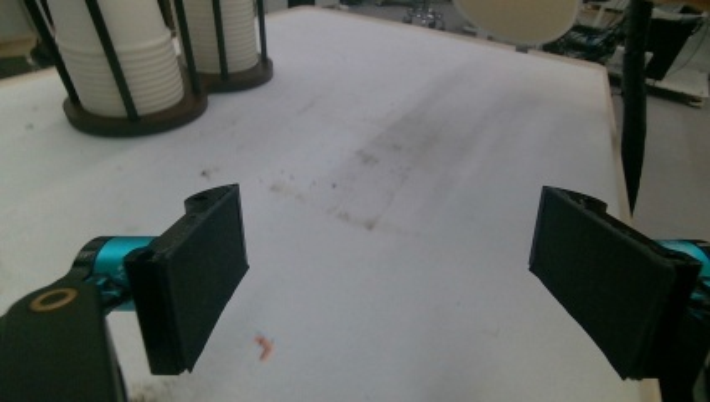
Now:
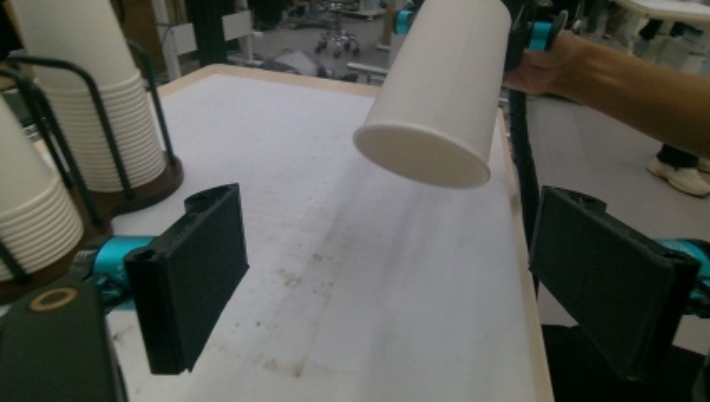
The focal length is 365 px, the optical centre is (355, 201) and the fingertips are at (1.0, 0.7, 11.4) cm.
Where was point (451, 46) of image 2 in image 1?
out of view
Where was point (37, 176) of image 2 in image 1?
[155, 22]
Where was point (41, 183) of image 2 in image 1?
[157, 30]
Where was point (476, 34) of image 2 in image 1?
out of view
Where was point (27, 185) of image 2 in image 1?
[147, 27]
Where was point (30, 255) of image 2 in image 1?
[143, 97]
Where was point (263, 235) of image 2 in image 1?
[344, 124]
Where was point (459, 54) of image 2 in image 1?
out of view
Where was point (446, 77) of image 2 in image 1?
out of view
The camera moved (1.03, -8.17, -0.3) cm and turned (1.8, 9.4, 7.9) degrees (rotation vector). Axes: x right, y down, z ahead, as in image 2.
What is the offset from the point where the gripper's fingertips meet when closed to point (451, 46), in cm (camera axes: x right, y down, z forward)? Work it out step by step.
Same point in image 1: out of view, so can't triangulate
Depth by eye ≈ 17.5 cm
Right of the camera = (x - centre x) · depth / focal length = (451 - 355) · 17.5 / 365 = 4.6 cm
Down from the camera = (y - centre y) · depth / focal length = (46 - 201) · 17.5 / 365 = -7.4 cm
Offset = (right, down, depth) - fingertips = (4.6, -7.4, 17.5) - (1.0, 0.7, 11.4) = (3.6, -8.1, 6.1) cm
If I closed now, would that point be between the fingertips? no
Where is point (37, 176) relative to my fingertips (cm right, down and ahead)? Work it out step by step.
Same point in image 1: (155, 22)
Lens distortion: small
Without the rotation = (155, 22) rotated by (-1.8, -9.4, -7.9) degrees = (47, 52)
Shift in y = 52 - 176 = -124 px
Pixels from centre = 52 - 201 = -149 px
Depth = (focal length · move down - pixels from centre · move ahead) / shift = (365 · (-8.17) - (-149) · (-0.3)) / (-124) = (-2982.05 - 44.7) / (-124) = -3026.75 / (-124) = 24.4 cm
Right of the camera ≈ -21.5 cm
Down from the camera ≈ -1.7 cm
Offset = (right, down, depth) - fingertips = (-21.5, -1.7, 24.4) - (1.0, 0.7, 11.4) = (-22.5, -2.4, 13.0) cm
If I closed now, would that point be between the fingertips? no
